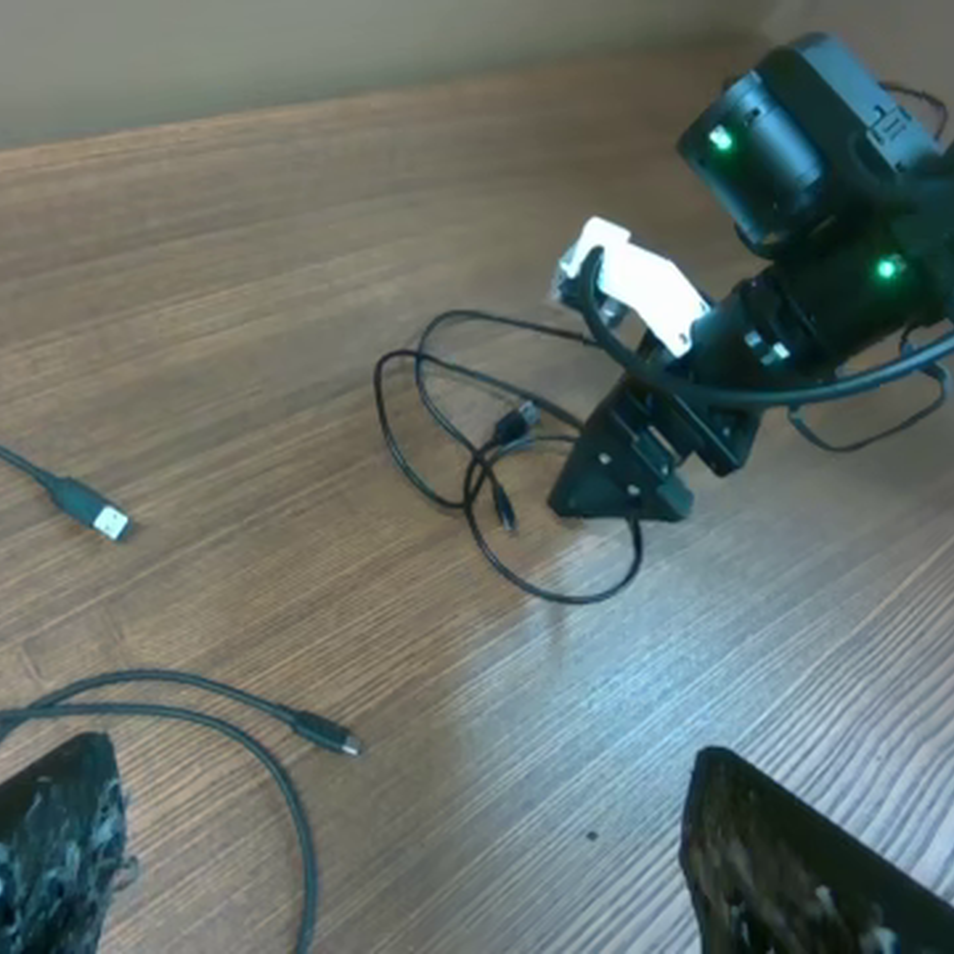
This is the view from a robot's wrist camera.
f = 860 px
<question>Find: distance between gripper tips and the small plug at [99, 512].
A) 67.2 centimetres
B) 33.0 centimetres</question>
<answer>B)</answer>
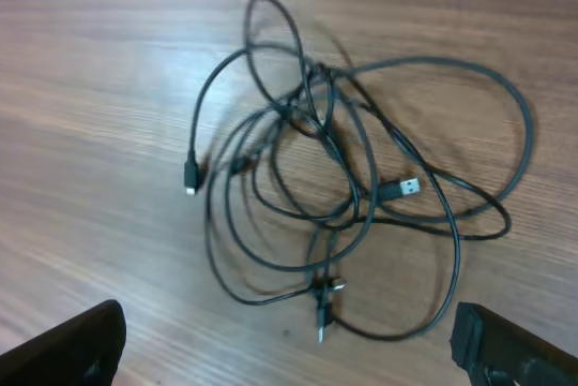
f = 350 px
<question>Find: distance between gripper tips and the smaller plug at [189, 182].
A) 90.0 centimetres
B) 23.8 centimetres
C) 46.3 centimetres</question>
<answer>B)</answer>
